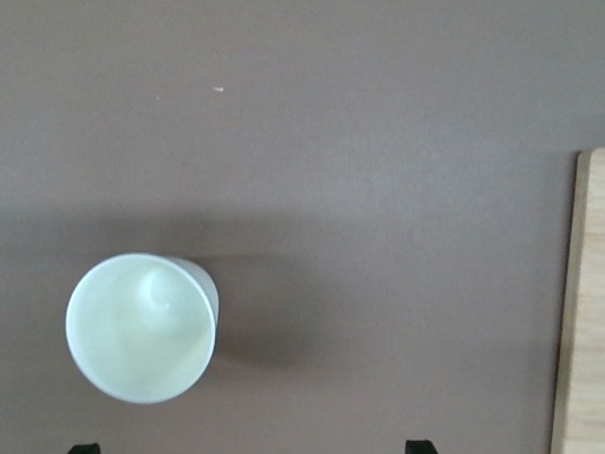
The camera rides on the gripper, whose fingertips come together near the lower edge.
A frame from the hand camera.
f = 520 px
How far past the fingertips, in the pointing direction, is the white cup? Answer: 0.172 m
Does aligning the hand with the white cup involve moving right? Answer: no
